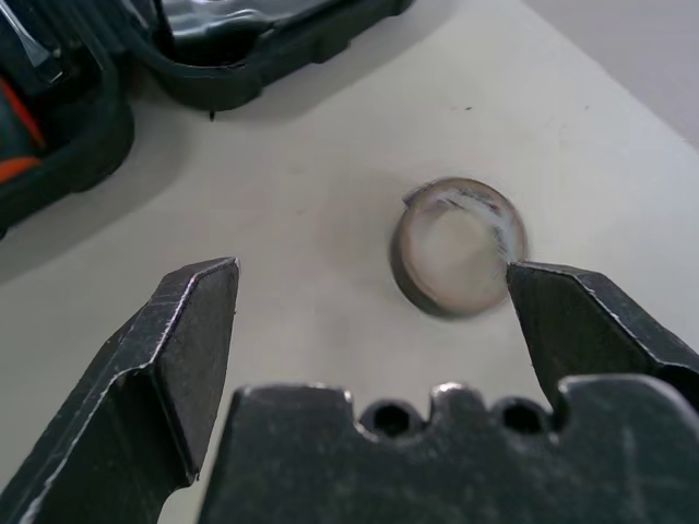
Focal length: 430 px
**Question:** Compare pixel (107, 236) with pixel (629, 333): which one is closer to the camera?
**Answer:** pixel (629, 333)

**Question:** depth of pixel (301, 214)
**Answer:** 16.7 cm

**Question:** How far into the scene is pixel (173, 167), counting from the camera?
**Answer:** 16.7 cm

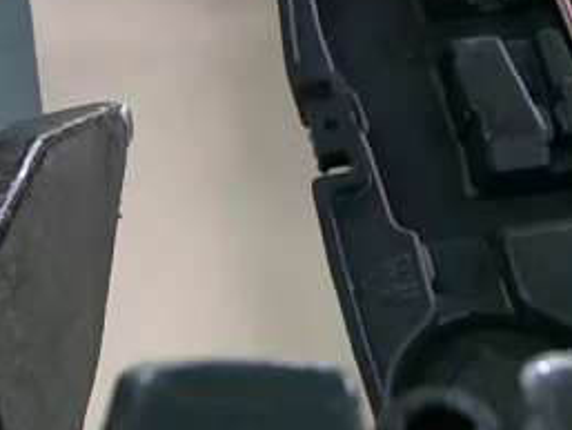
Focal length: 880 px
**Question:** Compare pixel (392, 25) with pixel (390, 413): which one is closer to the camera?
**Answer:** pixel (390, 413)

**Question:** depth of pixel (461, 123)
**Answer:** 27.1 cm

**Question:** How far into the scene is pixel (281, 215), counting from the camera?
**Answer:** 26.9 cm

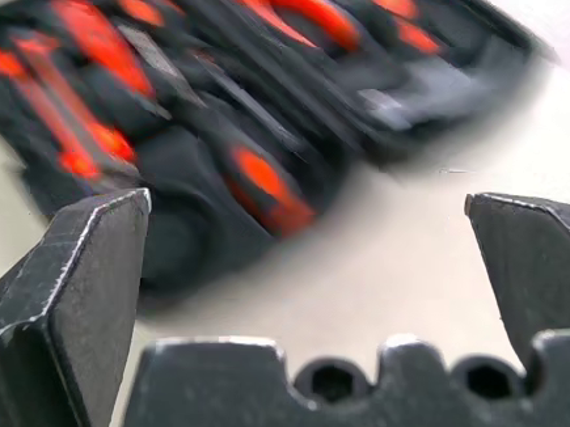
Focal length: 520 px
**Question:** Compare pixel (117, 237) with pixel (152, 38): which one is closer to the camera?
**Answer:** pixel (117, 237)

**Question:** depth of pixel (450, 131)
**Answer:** 26.4 cm

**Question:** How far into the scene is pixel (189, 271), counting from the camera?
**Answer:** 21.7 cm

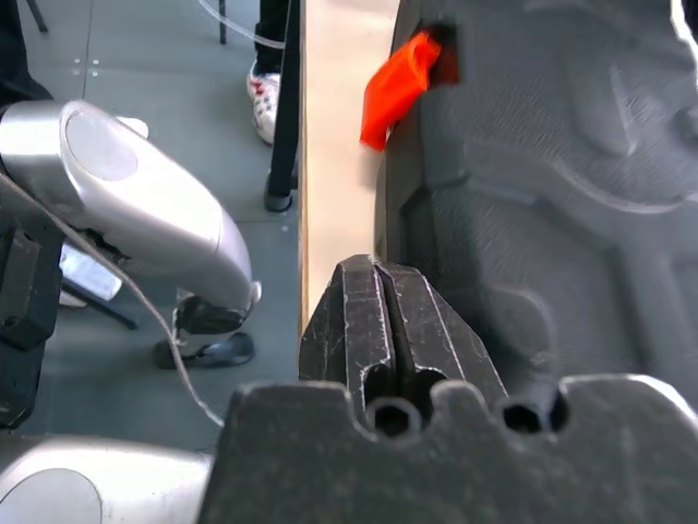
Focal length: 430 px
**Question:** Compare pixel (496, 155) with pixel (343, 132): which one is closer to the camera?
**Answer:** pixel (496, 155)

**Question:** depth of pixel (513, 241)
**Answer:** 11.8 cm

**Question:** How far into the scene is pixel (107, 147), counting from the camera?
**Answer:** 33.4 cm

